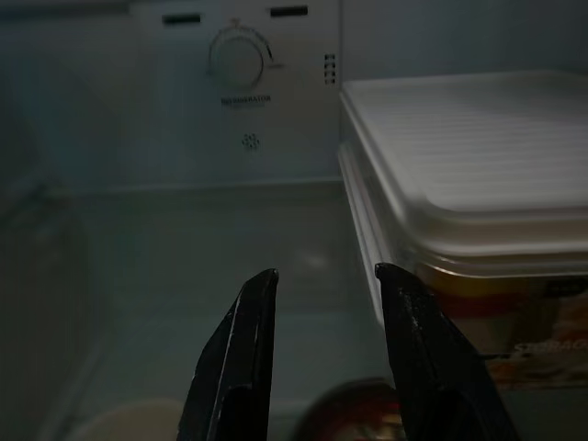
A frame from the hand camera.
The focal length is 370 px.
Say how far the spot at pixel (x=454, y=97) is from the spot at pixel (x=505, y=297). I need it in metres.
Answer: 0.170 metres
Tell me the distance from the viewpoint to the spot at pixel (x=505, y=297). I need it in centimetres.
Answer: 13.7 centimetres
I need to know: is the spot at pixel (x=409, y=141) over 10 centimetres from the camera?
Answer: Yes
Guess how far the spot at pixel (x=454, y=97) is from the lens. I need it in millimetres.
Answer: 260 millimetres
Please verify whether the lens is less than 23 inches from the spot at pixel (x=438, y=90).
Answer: Yes
